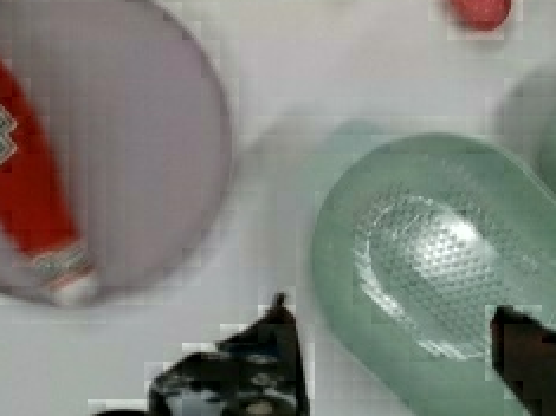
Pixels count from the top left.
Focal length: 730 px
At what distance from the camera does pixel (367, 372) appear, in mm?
588 mm.
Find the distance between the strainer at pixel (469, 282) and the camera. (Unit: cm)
57.4 cm.
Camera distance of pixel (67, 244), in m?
0.526 m.
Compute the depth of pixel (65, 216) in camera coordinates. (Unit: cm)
52.9 cm.
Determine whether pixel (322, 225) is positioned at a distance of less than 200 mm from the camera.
No.
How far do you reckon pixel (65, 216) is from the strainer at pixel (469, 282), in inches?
12.3 in.
